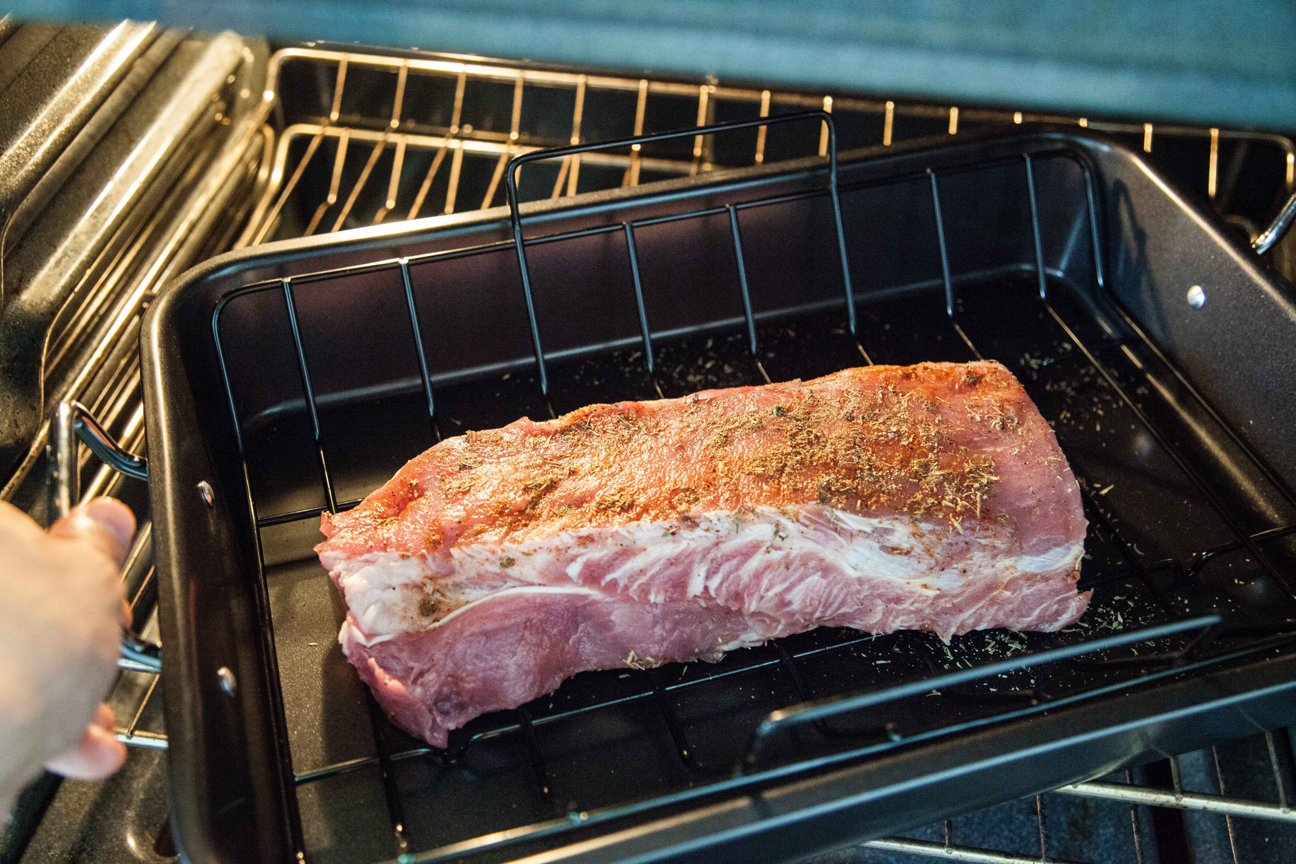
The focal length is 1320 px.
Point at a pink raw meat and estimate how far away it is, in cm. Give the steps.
Location: (705, 534)
Edge pixels: (342, 591), (1073, 477)
Size in the image = √((1073 − 342)² + (591 − 477)²) = 740 px
Actual size ≈ 24.2 cm
Distance from the camera = focal length × actual size ÷ size in the image = 1320 × 24.2 ÷ 740 = 43.2 cm
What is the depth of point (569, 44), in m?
0.222
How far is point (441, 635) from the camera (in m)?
0.418
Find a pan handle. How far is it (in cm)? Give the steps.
Location: (69, 495)
Edge pixels: (66, 402), (144, 671)
Size in the image = √((144 − 66)² + (671 − 402)²) = 280 px
Actual size ≈ 8.1 cm
Distance from the camera = focal length × actual size ÷ size in the image = 1320 × 8.1 ÷ 280 = 38.2 cm
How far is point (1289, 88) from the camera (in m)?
0.221
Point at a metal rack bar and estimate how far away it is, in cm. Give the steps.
Location: (687, 215)
Edge pixels: (513, 241), (835, 153)
Size in the image = √((835 − 513)² + (241 − 153)²) = 334 px
Actual size ≈ 11.9 cm
Distance from the camera = focal length × actual size ÷ size in the image = 1320 × 11.9 ÷ 334 = 47.0 cm
